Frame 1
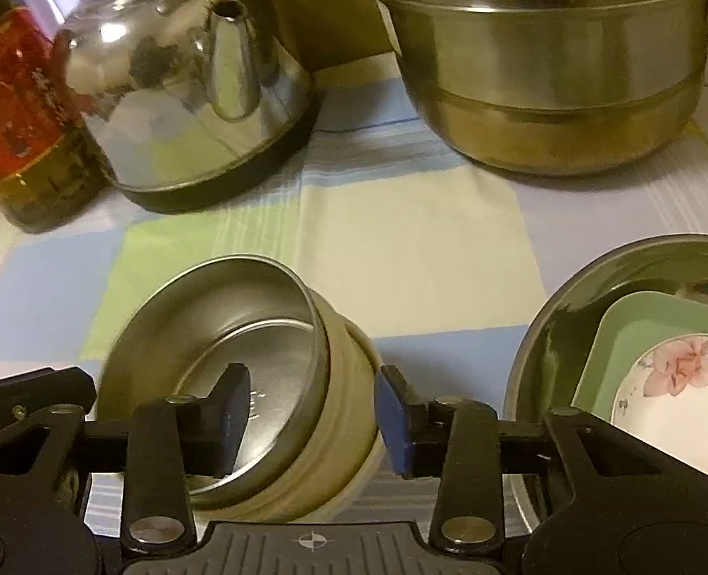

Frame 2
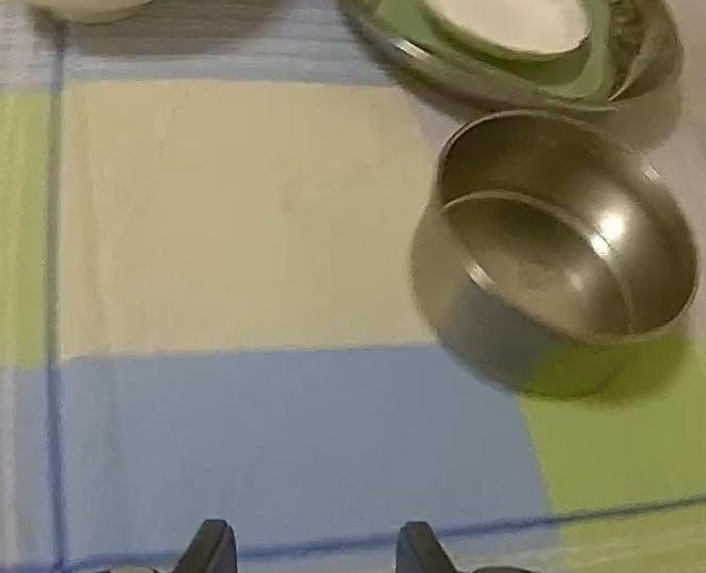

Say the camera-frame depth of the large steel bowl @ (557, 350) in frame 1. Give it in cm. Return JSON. {"answer_cm": 26.2}
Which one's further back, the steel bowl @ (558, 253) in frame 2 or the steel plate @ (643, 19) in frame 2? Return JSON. {"answer": "steel plate"}
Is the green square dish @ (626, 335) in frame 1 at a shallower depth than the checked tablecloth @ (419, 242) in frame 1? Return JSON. {"answer": true}
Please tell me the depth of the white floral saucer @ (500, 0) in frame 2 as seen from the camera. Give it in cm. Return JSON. {"answer_cm": 44.7}
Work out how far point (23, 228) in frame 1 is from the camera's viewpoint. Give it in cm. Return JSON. {"answer_cm": 50.7}
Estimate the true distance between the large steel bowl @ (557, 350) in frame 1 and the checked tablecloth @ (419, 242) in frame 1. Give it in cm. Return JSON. {"answer_cm": 13.8}
